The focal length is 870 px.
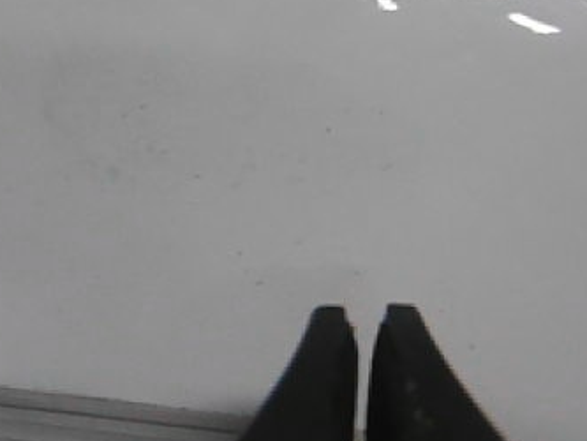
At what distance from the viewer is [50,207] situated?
170 millimetres

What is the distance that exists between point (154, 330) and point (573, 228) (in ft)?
0.266

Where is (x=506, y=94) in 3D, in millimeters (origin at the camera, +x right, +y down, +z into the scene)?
(42, -25, 166)

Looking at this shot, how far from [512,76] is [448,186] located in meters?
0.025

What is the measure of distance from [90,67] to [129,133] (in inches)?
0.60

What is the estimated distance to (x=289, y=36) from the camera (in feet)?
0.557

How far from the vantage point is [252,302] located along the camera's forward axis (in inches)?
6.55

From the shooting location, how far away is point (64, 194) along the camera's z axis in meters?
0.170

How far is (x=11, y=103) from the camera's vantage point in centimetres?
17.1

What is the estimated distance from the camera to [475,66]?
16.7 cm

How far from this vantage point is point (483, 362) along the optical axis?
16.3 centimetres

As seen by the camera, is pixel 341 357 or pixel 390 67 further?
pixel 390 67

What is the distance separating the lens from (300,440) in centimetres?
8.3

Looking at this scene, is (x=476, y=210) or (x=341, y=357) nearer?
(x=341, y=357)

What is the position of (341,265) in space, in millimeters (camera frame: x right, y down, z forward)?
(9, 8, 166)

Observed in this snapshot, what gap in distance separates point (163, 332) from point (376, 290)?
4.0cm

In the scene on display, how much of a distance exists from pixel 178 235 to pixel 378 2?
2.35 inches

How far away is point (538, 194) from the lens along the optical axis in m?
0.165

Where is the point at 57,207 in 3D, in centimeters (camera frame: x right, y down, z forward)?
(-4.4, -0.3, 16.9)

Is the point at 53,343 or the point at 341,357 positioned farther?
the point at 53,343
